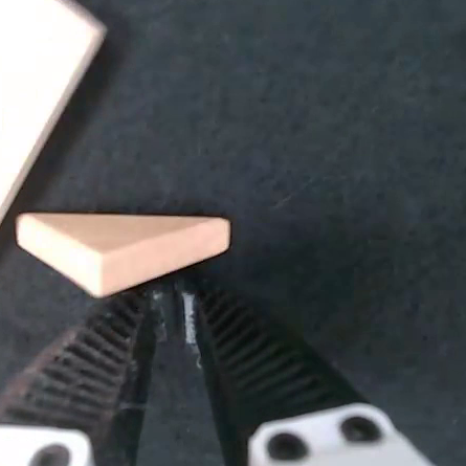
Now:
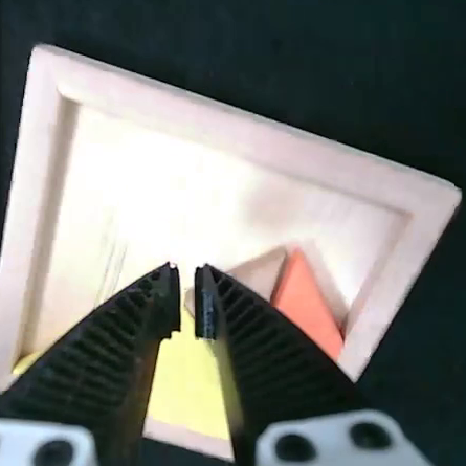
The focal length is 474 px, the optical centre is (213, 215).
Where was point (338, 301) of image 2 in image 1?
out of view
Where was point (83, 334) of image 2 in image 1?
on the gripper
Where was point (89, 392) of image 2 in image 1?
on the gripper
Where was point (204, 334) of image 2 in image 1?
on the gripper
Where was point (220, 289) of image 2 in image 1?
on the gripper
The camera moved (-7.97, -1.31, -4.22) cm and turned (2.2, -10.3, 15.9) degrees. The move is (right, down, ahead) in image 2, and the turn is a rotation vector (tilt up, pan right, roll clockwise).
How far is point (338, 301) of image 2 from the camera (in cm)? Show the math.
Match in image 1: out of view, so can't triangulate
Depth by eye ≈ 15.4 cm
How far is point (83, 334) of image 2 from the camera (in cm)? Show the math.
Match in image 1: it moves with the camera, so can't triangulate
Depth by eye ≈ 10.2 cm
